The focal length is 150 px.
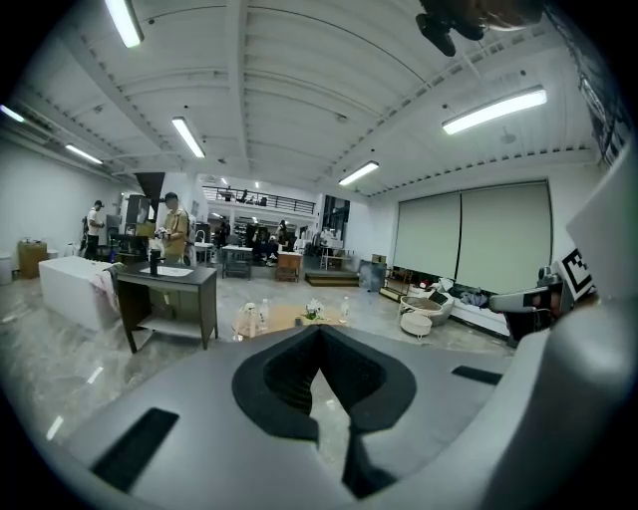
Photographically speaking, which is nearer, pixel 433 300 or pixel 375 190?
pixel 433 300

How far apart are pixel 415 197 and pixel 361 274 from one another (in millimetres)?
2506

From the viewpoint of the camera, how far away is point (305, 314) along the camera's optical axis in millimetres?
1355

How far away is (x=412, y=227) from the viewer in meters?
3.502

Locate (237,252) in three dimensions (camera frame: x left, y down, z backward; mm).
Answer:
(1919, -18, -3427)

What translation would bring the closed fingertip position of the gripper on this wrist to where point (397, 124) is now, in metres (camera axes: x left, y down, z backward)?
(-0.996, -1.665, -1.280)

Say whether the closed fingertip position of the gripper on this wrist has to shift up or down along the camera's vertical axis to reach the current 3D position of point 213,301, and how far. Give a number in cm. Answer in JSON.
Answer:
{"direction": "down", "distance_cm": 40.2}

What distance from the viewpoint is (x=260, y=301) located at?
2472mm

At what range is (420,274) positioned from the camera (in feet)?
10.889

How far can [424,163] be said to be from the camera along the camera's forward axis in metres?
2.281

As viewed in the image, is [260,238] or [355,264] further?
[355,264]

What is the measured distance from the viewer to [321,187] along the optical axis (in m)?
4.180

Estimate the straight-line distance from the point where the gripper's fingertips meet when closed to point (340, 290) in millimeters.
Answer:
3782

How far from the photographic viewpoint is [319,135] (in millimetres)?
2123

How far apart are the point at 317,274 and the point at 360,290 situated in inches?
50.24

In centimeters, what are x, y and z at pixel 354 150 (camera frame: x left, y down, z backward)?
(-66.6, -180.3, -230.3)

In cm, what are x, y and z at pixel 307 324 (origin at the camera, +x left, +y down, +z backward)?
(6.8, 54.2, -108.1)

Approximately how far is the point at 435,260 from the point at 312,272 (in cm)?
319.3

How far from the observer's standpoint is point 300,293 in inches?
125.09

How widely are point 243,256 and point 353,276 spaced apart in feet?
10.583

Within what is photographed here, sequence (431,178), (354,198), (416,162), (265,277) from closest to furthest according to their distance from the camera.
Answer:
(416,162), (431,178), (265,277), (354,198)

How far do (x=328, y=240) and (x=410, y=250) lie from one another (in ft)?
8.267

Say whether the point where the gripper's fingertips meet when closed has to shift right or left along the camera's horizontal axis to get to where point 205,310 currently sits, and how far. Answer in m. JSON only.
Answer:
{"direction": "left", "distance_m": 0.869}

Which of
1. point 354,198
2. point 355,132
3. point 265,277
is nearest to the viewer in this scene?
point 355,132

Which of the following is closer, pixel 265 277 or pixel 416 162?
pixel 416 162

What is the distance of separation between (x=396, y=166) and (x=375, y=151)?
67.9 centimetres

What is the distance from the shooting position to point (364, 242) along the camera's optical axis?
503.0cm
